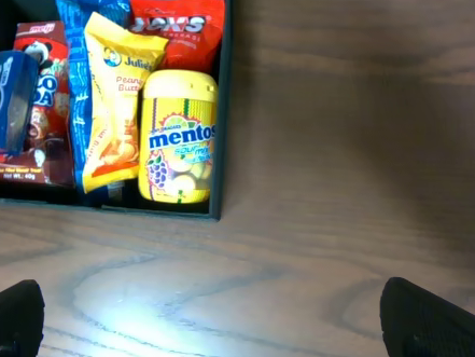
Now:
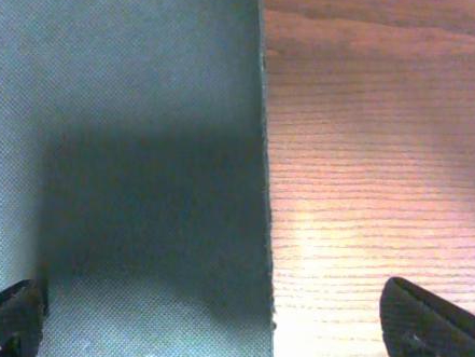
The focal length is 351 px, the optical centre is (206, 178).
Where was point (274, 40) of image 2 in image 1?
[267, 65]
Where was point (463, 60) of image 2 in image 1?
[380, 79]
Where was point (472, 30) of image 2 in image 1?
[384, 63]
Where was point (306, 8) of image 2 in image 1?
[286, 49]
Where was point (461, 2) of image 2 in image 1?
[377, 48]
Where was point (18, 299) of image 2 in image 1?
on the gripper
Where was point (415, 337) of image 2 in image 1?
on the gripper
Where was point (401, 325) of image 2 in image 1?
on the gripper
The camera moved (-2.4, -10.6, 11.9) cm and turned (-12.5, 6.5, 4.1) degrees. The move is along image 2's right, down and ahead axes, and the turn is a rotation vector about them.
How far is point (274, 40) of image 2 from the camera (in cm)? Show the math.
Same point in image 1: (267, 65)
Lens distortion: small
With the camera's turn undone = (267, 65) rotated by (12.5, -6.5, -4.1) degrees = (219, -29)
Parallax in y = -29 - 40 = -69 px
Pixels from centre = -29 - 178 = -207 px
Depth = (focal length * move down - pixels from centre * move ahead) / parallax = (351 * (-10.6) - (-207) * 11.9) / (-69) = (-3720.6 - (-2463.3)) / (-69) = -1257.3 / (-69) = 18.2 cm
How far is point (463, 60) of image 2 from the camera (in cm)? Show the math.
Same point in image 1: (380, 79)
Lens distortion: small
With the camera's turn undone = (380, 79) rotated by (12.5, -6.5, -4.1) degrees = (336, -15)
Parallax in x = 336 - 463 = -127 px
Pixels from centre = 336 - 206 = 130 px
Depth = (focal length * move right - pixels from centre * move ahead) / parallax = (351 * (-2.4) - 130 * 11.9) / (-127) = (-842.4 - 1547) / (-127) = -2389.4 / (-127) = 18.8 cm
